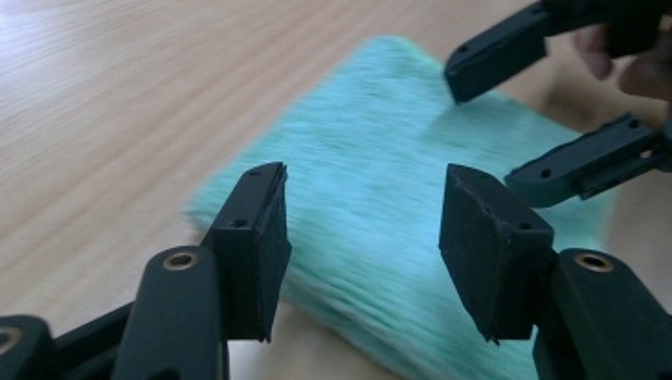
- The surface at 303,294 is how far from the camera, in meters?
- It's roughly 0.129 meters from the lens.
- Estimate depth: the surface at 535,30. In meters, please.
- Maybe 0.151 meters.
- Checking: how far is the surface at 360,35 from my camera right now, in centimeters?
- About 22.2 centimeters.
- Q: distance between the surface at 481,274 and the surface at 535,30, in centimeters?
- Estimated: 11.3 centimeters.
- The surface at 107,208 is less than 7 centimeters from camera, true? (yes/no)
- No.
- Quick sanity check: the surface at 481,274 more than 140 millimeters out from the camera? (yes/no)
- No.
